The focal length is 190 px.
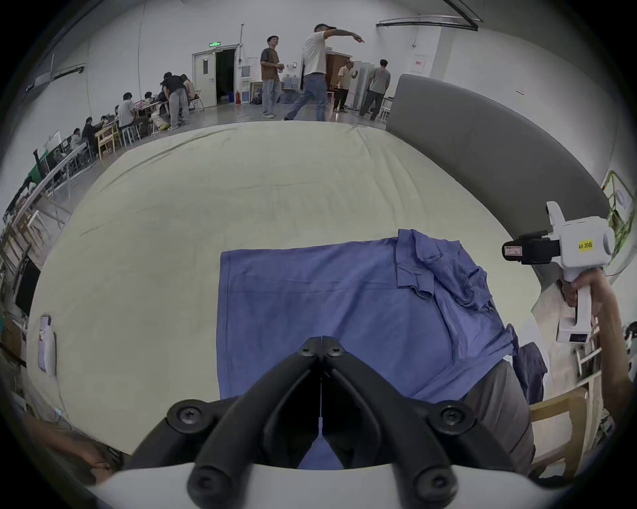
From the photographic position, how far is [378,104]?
13.862 ft

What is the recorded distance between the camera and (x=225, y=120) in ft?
9.48

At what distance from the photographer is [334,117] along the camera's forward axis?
3.75 metres

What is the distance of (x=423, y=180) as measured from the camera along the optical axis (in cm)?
66.9

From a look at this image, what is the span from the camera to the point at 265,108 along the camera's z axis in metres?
3.87

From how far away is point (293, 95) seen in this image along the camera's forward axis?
4309mm

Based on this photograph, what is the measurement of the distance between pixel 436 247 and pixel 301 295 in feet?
1.02

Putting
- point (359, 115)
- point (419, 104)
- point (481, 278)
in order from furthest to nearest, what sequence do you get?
point (359, 115), point (419, 104), point (481, 278)

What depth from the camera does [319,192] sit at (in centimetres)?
48.8

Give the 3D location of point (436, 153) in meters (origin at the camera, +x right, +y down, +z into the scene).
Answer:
(0.673, -0.586, 0.846)

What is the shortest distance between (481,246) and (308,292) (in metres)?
0.57

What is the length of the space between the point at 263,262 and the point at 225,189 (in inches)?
11.02

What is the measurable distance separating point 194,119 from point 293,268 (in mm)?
5244

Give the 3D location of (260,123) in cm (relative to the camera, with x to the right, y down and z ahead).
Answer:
(-35.0, -79.0, 92.3)

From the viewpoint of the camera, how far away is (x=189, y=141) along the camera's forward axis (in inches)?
27.83

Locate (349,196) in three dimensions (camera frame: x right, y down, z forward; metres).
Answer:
(0.083, -0.160, 0.495)

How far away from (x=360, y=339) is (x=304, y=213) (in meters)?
0.29

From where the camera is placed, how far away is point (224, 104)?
4351 mm

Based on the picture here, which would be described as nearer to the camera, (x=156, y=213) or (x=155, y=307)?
(x=155, y=307)

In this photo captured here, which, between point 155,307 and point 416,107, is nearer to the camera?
point 155,307

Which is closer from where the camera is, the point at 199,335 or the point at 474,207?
the point at 199,335

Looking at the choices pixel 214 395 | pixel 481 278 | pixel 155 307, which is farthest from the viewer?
pixel 481 278

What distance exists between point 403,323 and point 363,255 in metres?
0.15
